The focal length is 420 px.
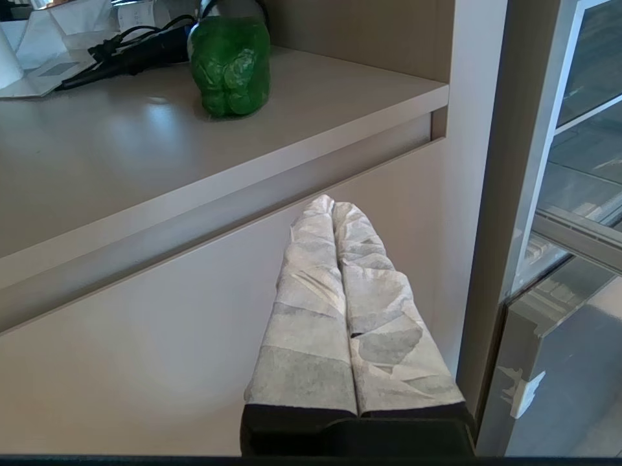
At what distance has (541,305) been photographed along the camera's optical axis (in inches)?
23.55

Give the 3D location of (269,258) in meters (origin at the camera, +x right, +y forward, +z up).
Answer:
(-0.035, 0.343, -0.020)

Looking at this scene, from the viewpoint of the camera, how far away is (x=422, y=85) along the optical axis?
386 millimetres

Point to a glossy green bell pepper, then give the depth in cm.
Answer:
(229,65), 33.6 cm

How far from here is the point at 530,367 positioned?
0.602 meters

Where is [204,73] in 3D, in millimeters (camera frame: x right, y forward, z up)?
(-86, 336, 127)

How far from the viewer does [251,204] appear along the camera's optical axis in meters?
0.320

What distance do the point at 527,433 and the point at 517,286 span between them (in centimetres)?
32.7

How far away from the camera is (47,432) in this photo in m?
0.295

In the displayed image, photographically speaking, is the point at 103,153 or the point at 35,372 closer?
the point at 35,372

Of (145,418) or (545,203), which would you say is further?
(545,203)

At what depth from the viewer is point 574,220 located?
558 millimetres

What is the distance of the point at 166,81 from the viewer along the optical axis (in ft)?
1.672

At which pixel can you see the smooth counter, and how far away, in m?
[43,167], 0.332 m

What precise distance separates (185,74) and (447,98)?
1.048 ft

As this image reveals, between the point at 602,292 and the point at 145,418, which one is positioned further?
the point at 602,292

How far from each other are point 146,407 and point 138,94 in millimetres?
334

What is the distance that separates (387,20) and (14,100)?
474 millimetres

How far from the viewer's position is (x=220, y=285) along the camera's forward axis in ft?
1.070
